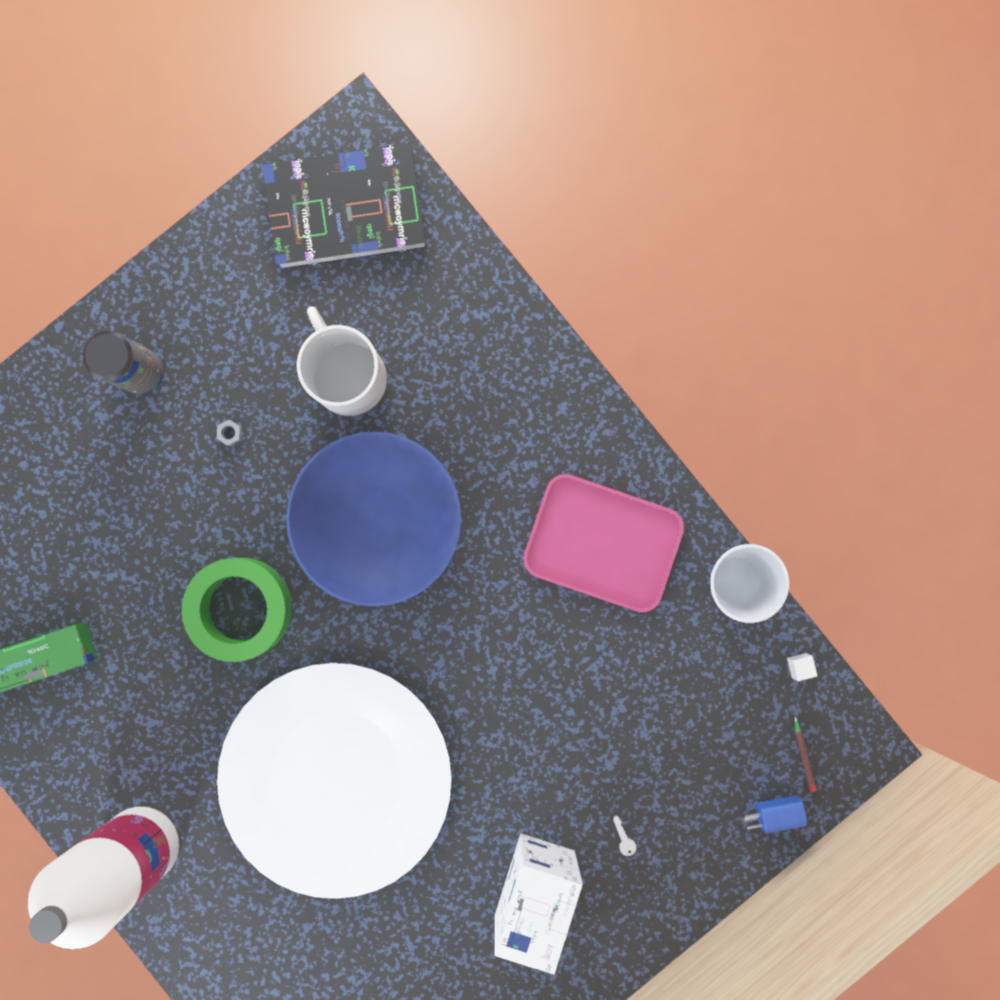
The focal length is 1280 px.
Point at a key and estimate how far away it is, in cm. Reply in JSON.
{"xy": [625, 841], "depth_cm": 147.0}
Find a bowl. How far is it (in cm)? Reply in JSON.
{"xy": [373, 518], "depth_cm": 148.0}
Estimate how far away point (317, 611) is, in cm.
148.1
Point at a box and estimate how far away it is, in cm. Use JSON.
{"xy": [537, 904], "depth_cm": 132.8}
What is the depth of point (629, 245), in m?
2.123
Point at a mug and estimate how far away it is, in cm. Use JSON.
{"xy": [341, 368], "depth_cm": 148.6}
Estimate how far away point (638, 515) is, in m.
1.482
